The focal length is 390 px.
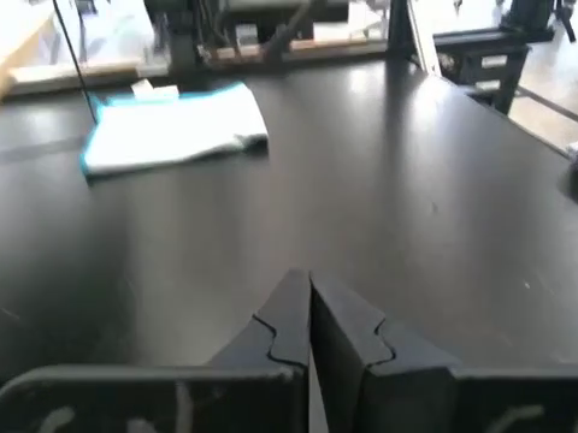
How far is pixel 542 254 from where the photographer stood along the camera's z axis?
0.273 m

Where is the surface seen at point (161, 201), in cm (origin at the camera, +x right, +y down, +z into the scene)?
(-11.4, -1.3, 34.5)

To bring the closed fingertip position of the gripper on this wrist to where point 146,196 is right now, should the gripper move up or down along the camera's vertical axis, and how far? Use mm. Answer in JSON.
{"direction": "up", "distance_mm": 39}

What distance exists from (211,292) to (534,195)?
271 mm

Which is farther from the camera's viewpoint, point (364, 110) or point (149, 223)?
point (364, 110)

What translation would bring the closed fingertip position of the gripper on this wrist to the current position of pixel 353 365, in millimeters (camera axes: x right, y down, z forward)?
(5, 5, -44)

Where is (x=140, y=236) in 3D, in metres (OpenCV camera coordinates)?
(-0.119, 0.016, 0.307)

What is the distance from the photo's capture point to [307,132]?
0.442 meters

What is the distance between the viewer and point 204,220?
1.048ft

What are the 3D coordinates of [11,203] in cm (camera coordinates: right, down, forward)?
(-26.0, -1.2, 35.2)

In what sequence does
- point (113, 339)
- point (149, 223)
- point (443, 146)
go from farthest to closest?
1. point (443, 146)
2. point (149, 223)
3. point (113, 339)

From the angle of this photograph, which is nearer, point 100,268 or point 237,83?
point 100,268

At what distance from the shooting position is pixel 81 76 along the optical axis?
600mm

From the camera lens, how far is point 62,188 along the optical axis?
0.370 metres

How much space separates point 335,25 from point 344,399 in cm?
91.3

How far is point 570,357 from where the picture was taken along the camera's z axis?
0.686ft

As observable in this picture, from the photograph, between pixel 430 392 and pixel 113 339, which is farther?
pixel 113 339

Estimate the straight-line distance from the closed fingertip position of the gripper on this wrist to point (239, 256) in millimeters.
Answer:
178

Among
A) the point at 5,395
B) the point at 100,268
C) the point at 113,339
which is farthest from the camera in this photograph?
the point at 100,268

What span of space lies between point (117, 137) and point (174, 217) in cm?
16.6

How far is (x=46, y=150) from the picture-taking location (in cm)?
43.7

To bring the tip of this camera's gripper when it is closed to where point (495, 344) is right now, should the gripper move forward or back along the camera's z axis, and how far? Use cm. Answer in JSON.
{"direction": "forward", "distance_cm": 10.8}

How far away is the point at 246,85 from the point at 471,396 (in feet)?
1.913

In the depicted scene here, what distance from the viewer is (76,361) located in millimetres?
217

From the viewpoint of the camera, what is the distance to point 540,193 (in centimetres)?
33.0

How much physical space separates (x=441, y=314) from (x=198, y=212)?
20.2cm

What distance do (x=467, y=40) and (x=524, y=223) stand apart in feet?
1.642
